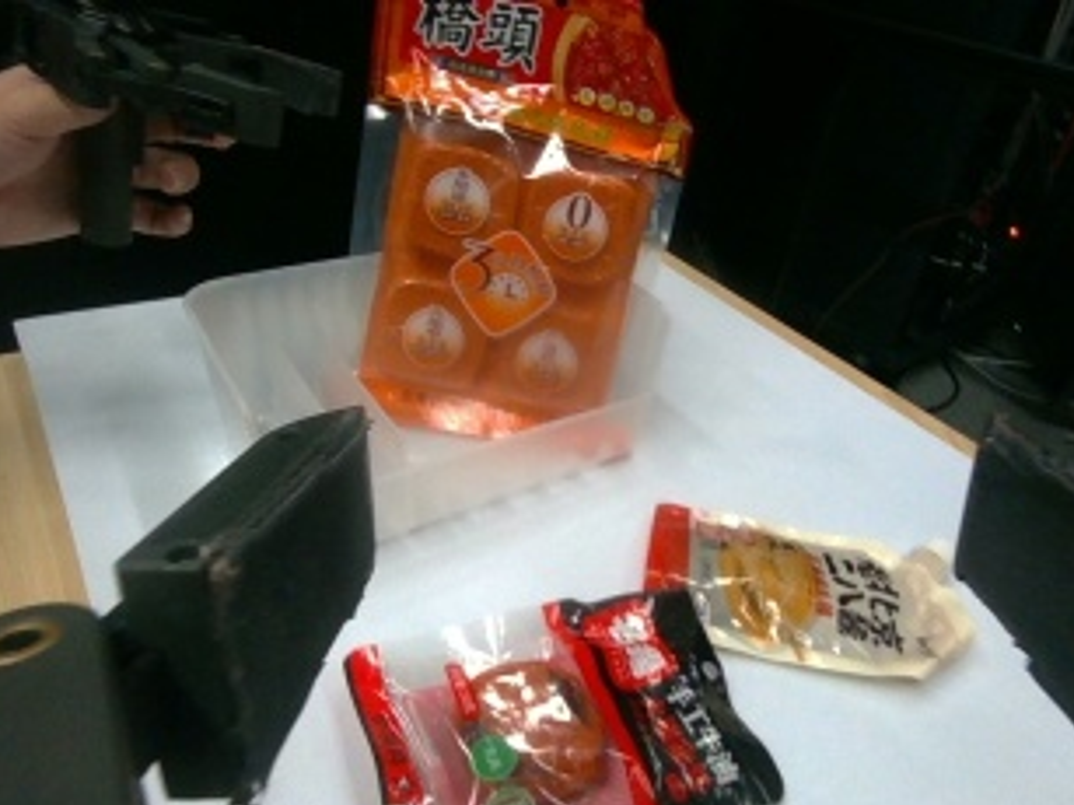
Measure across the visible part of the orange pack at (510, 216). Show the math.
Real size ~ 14.9 cm
Edges: (389, 211), (651, 222)
Size in pixels = sqrt((651 - 389)**2 + (222 - 211)**2) = 262 px
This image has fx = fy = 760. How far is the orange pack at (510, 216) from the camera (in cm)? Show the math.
Depth = focal length * real size / size in pixels = 760 * 14.9 / 262 = 43.2 cm
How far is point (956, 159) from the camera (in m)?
1.435
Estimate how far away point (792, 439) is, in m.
0.508
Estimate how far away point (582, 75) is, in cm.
41.6
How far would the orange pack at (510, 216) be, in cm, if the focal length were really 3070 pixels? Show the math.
Depth = focal length * real size / size in pixels = 3070 * 14.9 / 262 = 174.6 cm
